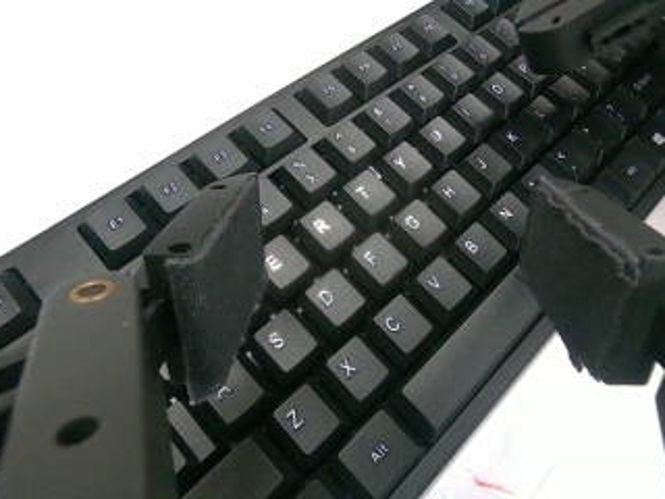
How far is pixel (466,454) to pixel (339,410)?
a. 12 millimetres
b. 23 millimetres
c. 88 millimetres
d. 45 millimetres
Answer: d.
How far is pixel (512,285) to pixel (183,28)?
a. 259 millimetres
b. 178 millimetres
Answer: b.
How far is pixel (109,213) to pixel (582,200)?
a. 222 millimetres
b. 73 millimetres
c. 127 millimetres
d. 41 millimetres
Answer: c.
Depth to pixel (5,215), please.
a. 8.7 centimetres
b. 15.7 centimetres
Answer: b.
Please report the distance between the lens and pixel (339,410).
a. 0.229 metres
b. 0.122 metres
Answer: b.
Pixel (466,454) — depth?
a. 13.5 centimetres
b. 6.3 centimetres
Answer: a.
